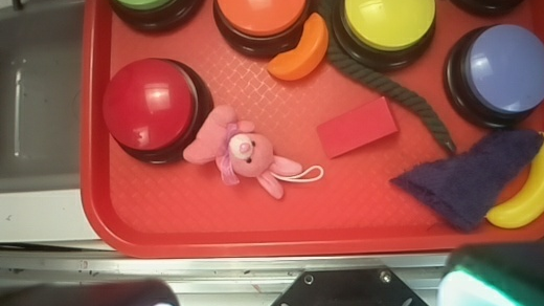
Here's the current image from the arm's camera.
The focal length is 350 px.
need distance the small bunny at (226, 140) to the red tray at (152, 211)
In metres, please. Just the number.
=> 0.093
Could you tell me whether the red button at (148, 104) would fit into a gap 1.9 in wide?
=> No
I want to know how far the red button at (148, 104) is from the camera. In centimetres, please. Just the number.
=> 25.2
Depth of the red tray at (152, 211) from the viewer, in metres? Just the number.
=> 0.286
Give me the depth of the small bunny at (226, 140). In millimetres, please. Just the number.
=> 260
